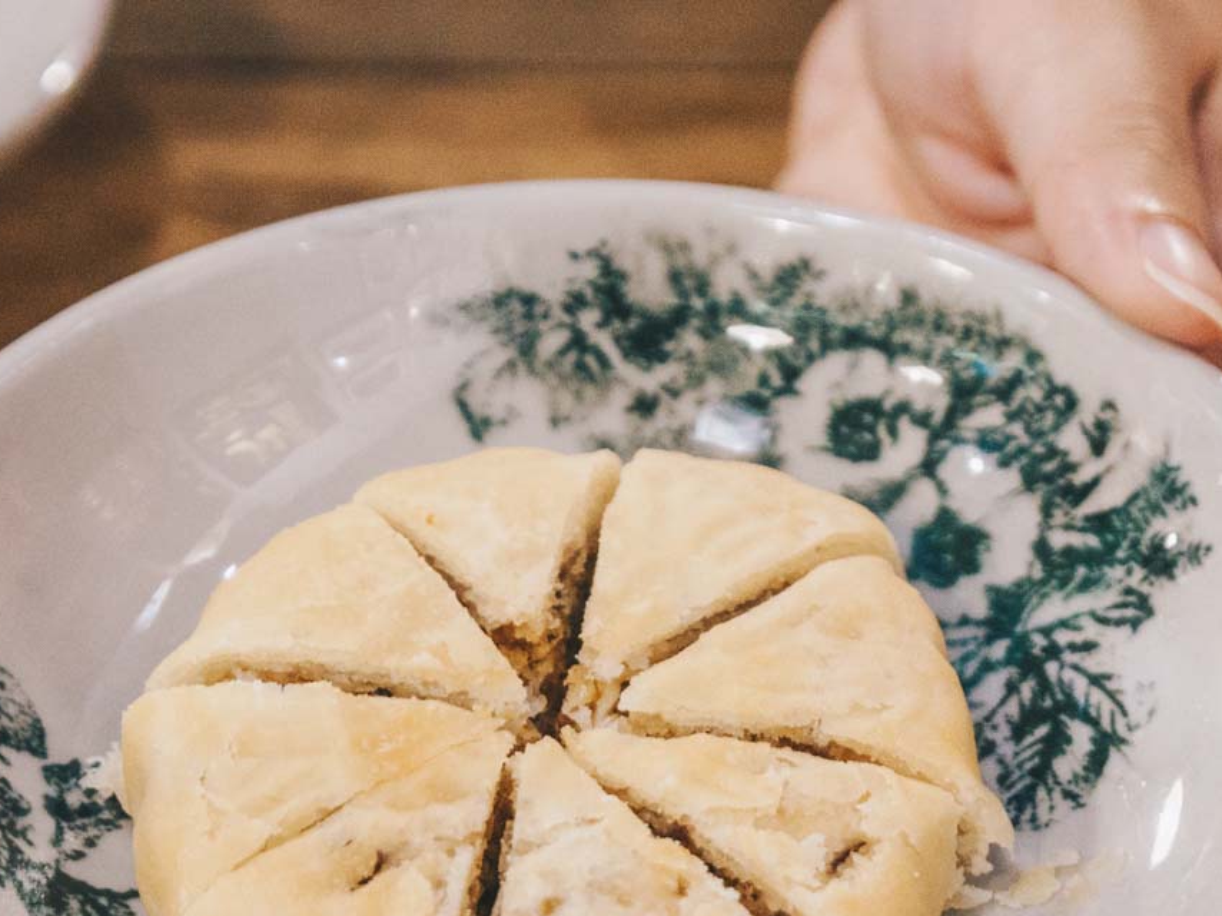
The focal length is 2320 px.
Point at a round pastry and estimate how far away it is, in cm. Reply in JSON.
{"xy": [561, 790], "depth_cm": 25.2}
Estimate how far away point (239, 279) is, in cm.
30.6
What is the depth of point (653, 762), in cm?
25.6
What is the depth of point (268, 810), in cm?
25.0
